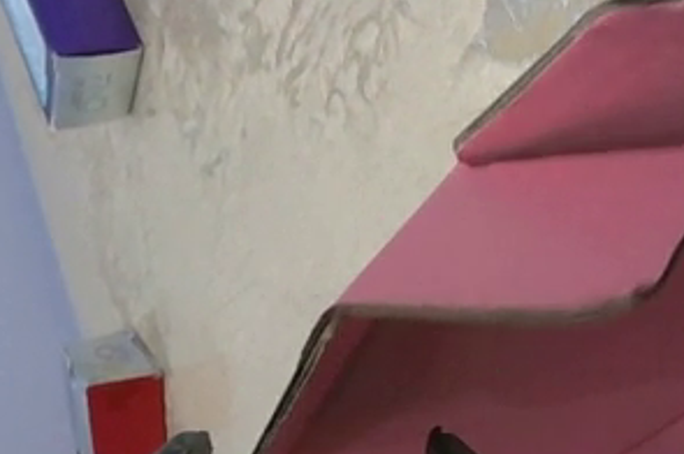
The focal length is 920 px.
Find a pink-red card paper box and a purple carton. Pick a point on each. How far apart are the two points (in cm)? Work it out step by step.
Pink-red card paper box: at (117, 383), depth ≈ 47.6 cm
Purple carton: at (75, 35), depth ≈ 39.0 cm
Gap in the image plane ≈ 15.3 cm
Depth gap = 47.6 − 39.0 = 8.6 cm
Straight-line distance = √(gap in the image plane² + depth gap²) = √(15.3² + 8.6²) = 17.6 cm
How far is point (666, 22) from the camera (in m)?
0.082
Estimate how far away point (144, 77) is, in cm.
40.7
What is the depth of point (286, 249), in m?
0.320
